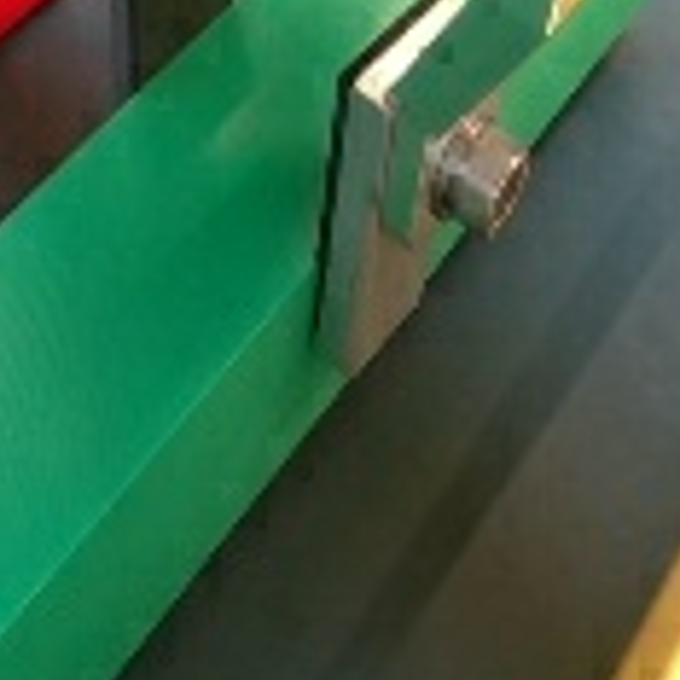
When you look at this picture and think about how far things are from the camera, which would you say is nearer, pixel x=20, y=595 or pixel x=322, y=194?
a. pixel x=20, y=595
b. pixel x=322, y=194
a
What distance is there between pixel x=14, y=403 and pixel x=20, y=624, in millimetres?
22mm.
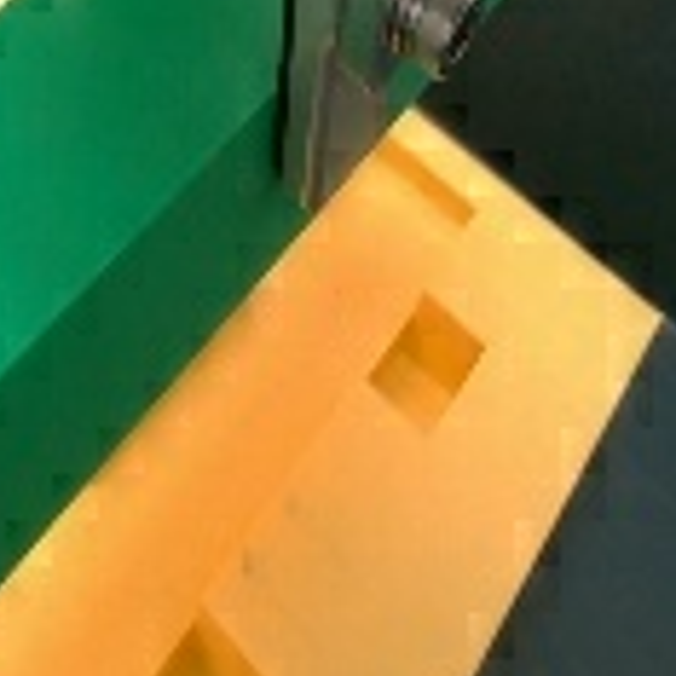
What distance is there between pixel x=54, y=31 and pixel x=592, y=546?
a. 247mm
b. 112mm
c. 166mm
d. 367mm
a
